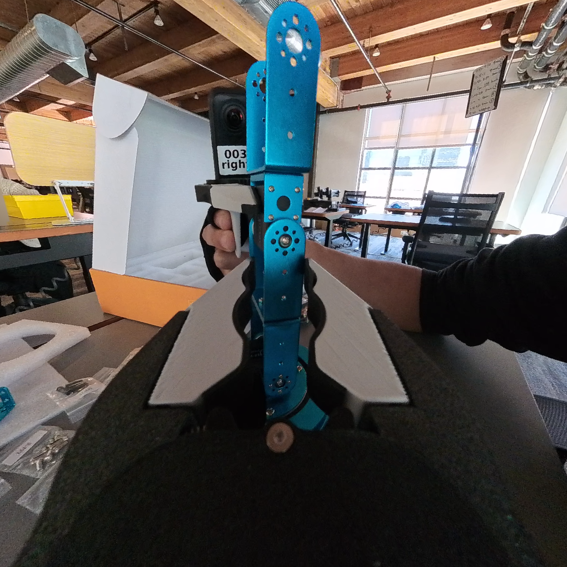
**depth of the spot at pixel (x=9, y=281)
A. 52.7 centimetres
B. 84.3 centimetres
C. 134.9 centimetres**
C. 134.9 centimetres

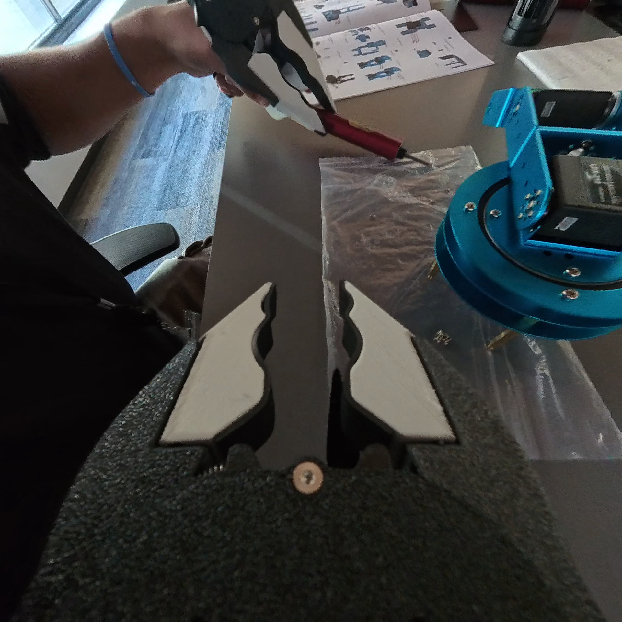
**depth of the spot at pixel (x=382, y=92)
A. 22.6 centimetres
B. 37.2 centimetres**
B. 37.2 centimetres

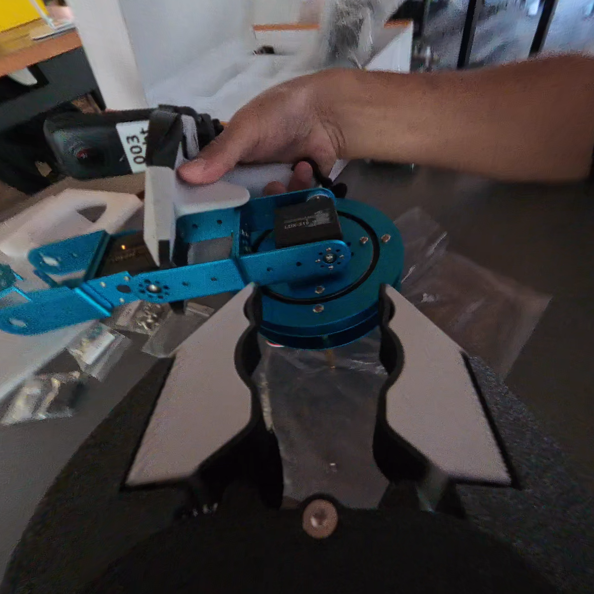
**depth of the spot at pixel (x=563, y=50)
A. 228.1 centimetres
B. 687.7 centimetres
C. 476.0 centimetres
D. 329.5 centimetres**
A. 228.1 centimetres

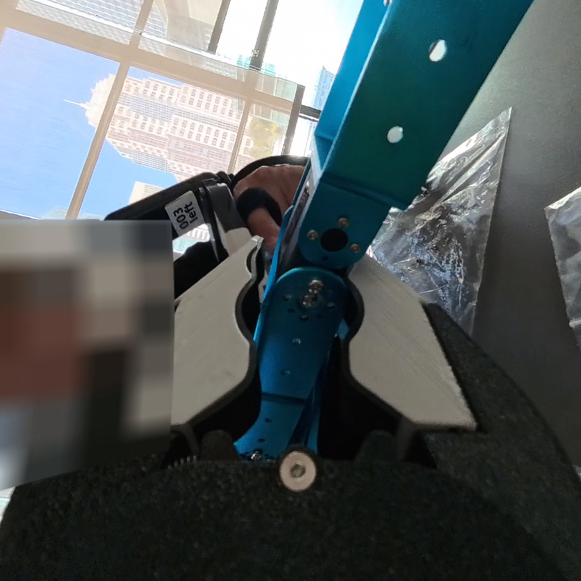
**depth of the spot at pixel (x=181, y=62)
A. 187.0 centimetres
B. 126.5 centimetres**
A. 187.0 centimetres

